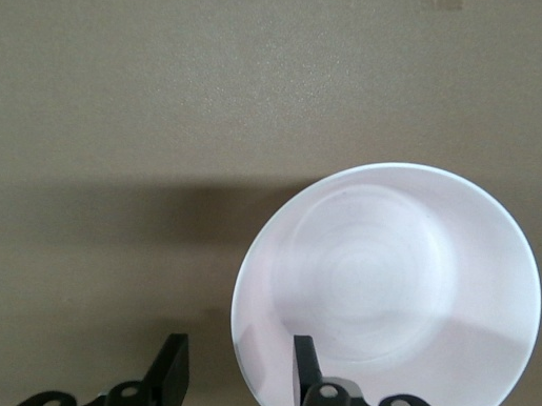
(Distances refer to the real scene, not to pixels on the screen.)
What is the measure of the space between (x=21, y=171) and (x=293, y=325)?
0.474 feet

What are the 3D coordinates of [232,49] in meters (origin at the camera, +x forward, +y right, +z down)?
(0.180, -0.017, -0.068)

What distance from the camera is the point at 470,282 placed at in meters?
0.19

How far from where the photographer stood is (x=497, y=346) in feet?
0.56

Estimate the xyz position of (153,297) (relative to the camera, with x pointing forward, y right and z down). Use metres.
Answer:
(0.194, -0.056, 0.045)

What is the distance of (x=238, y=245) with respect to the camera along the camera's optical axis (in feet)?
0.63

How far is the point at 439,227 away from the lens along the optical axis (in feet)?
0.63

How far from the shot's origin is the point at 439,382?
0.18 m

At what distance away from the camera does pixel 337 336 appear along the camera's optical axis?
199 mm

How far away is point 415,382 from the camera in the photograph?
0.614 feet

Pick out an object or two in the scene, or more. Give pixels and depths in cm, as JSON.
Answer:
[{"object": "pink bowl", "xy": [388, 282], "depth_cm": 19.7}]

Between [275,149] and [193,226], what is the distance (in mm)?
52

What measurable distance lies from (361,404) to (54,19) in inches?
7.54

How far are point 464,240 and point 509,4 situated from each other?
107 mm

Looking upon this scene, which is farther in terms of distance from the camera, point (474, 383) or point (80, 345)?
point (80, 345)

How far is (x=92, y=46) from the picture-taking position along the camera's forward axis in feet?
0.58
